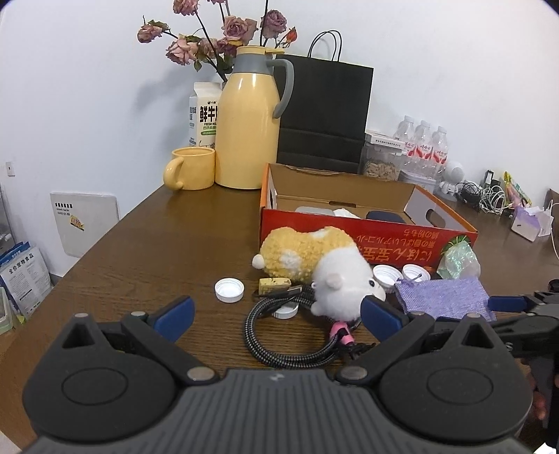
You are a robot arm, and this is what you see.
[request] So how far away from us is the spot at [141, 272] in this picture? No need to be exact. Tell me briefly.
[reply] About 28 cm.
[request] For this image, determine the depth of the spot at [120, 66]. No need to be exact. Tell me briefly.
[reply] About 63 cm.
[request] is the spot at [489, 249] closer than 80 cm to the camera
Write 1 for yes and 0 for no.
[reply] 1
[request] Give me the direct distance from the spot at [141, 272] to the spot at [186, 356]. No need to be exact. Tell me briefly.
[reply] Around 25 cm, point to point.
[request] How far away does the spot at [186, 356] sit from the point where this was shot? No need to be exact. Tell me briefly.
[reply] 7 cm, roughly.
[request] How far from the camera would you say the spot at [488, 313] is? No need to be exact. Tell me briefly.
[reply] 22 cm.
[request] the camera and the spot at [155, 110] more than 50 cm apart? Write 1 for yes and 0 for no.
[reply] 1
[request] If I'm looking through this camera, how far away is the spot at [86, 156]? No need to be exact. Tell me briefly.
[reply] I'd estimate 77 cm.
